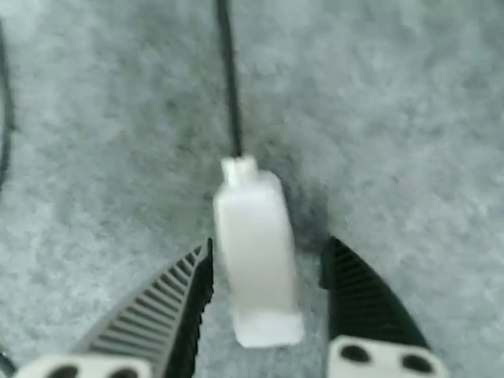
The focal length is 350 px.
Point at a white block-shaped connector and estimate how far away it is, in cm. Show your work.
Location: (253, 224)
Opposite edges: (245, 157), (267, 346)
Size in pixels = sqrt((267 - 245)^2 + (346 - 157)^2) = 190 px
Real size: about 7.1 cm
Depth = focal length * real size / size in pixels = 350 * 7.1 / 190 = 13.1 cm
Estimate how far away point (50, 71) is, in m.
0.132
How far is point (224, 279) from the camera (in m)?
0.145
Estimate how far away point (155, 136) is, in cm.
13.3
